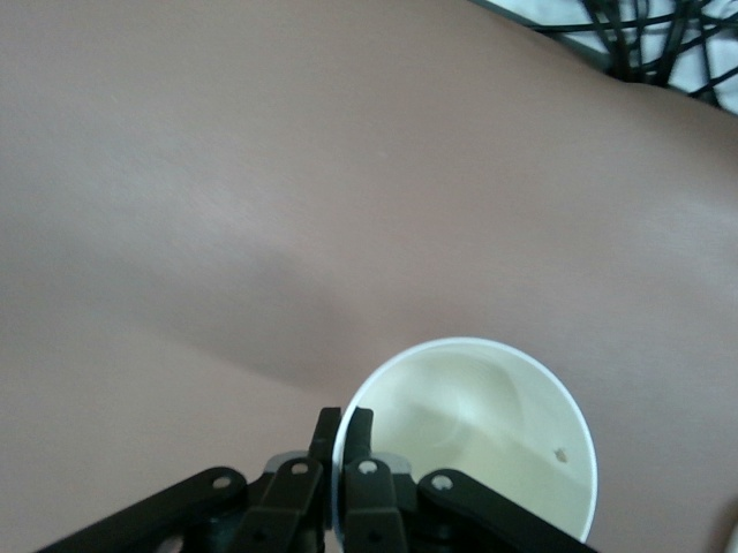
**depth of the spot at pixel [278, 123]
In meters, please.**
0.287 m

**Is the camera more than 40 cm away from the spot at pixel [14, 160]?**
no

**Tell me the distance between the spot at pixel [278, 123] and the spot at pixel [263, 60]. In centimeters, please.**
4.2 cm

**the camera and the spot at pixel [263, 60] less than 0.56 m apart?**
yes

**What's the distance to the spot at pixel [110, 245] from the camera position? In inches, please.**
11.3 in

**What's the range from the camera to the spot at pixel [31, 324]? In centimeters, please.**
28.6 cm

